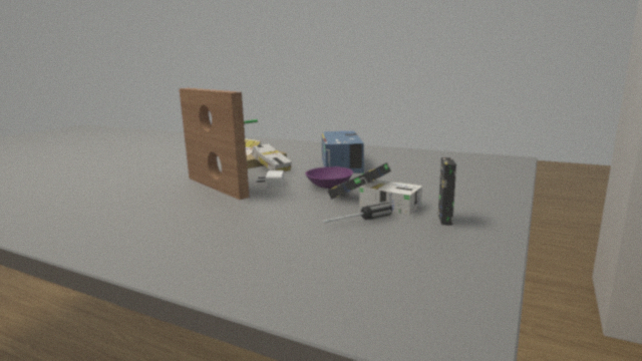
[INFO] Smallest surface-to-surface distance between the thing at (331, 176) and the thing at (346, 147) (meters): 0.03 m
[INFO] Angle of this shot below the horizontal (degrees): 16°
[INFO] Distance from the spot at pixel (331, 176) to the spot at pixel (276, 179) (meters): 0.11 m
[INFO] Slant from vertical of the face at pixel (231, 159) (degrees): 0°
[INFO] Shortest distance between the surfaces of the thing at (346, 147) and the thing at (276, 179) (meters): 0.09 m
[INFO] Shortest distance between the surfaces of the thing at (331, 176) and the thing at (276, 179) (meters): 0.04 m
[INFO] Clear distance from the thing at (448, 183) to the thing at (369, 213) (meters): 0.07 m
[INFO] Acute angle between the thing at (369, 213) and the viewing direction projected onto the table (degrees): 64°
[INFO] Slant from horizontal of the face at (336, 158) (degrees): 90°
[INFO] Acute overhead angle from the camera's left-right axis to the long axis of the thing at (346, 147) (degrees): 87°
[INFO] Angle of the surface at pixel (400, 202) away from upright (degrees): 0°
